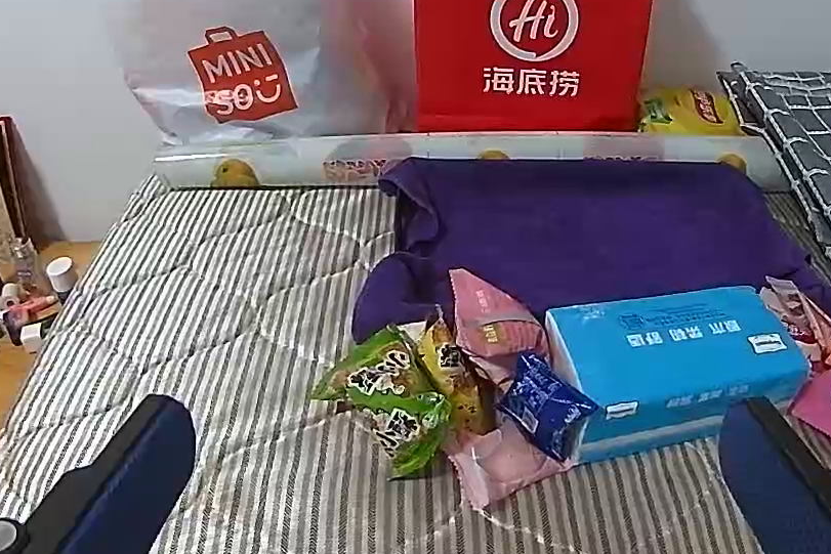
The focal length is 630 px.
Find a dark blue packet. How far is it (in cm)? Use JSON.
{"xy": [539, 399], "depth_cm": 32.9}
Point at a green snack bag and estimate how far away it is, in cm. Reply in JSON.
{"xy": [379, 381], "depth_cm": 32.2}
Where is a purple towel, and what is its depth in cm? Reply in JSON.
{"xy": [556, 233], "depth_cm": 54.5}
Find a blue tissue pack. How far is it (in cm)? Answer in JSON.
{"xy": [664, 363], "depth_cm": 34.4}
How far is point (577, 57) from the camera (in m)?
0.593
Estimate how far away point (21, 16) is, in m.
0.630
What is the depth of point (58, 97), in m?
0.696
